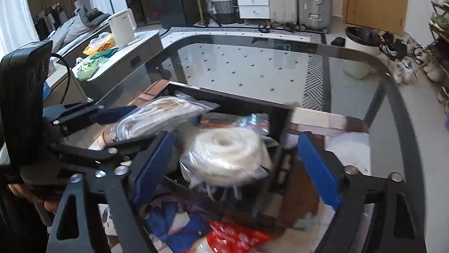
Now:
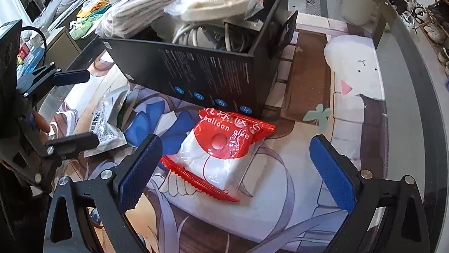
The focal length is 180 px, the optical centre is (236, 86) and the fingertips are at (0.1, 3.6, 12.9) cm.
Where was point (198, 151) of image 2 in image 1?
out of view
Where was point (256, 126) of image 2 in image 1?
[255, 240]
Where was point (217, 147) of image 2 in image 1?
out of view
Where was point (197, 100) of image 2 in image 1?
[206, 207]
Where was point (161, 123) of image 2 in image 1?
[175, 221]
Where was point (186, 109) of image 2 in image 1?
[198, 213]
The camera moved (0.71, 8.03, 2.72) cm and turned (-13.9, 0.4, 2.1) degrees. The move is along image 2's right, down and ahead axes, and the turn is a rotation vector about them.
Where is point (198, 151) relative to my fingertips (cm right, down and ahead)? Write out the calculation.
Match in image 1: out of view, so can't triangulate
Estimated depth ≈ 11.7 cm
Right of the camera ≈ -2.6 cm
Down from the camera ≈ 4.5 cm
From the fingertips = (right, down, depth) − fingertips = (-2.6, 4.5, 11.7) − (0.1, 3.6, 12.9) = (-2.7, 0.9, -1.2) cm
Between the fingers? maybe
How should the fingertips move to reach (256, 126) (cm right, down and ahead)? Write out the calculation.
Match in image 1: (255, 240)
Lens distortion: too large to triangulate
Estimated depth ≈ 12.3 cm
Right of the camera = (x − centre x) × depth / focal length = (256 − 236) × 12.3 / 180 = 1.4 cm
Down from the camera = (y − centre y) × depth / focal length = (126 − 86) × 12.3 / 180 = 2.7 cm
From the fingertips = (right, down, depth) − fingertips = (1.4, 2.7, 12.3) − (0.1, 3.6, 12.9) = (1.3, -0.9, -0.6) cm
Between the fingers? maybe
